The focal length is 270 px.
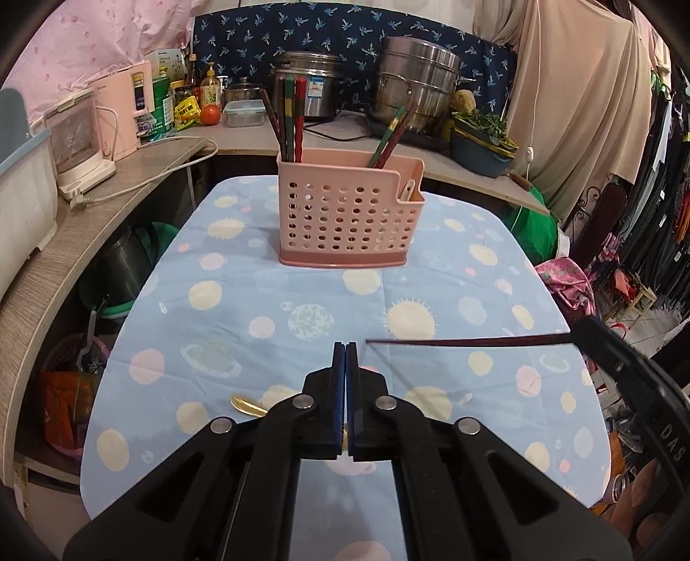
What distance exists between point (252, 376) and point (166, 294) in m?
0.164

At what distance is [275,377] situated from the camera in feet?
0.799

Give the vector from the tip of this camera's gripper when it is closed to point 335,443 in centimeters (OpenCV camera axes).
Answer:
(-0.3, 1.3, -6.4)

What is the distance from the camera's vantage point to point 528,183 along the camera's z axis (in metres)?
0.752

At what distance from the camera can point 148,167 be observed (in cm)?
39.9

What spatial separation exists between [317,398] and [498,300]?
371 millimetres

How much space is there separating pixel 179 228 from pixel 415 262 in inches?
26.83

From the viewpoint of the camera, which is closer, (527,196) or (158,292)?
(158,292)

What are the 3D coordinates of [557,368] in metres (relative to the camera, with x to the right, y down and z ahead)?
(0.313, 0.131, 0.282)

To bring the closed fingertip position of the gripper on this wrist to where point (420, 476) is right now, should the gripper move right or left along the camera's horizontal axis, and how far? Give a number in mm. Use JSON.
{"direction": "right", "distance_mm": 18}

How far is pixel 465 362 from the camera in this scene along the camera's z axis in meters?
0.281

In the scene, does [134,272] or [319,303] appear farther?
[134,272]

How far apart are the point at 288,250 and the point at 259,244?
2.45 inches

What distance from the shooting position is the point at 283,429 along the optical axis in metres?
0.065

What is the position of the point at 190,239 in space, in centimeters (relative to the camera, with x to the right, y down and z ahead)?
(-24.5, -6.3, 36.6)

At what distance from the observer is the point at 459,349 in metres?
0.294

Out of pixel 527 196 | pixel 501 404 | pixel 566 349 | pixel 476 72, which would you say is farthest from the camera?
pixel 476 72

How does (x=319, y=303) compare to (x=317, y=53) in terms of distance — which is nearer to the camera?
(x=319, y=303)

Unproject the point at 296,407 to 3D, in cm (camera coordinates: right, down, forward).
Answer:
(-1.5, 4.0, 7.6)

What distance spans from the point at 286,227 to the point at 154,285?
0.661ft

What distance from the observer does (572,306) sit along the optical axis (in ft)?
2.569

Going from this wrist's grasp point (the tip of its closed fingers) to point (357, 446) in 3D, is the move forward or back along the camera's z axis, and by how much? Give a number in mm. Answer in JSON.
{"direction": "back", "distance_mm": 66}

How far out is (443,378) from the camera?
0.870 feet

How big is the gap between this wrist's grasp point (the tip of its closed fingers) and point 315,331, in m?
0.164

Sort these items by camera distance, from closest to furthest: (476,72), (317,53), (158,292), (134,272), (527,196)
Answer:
(158,292)
(134,272)
(317,53)
(527,196)
(476,72)

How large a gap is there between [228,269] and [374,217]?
8.03 inches

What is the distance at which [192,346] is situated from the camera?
247 millimetres
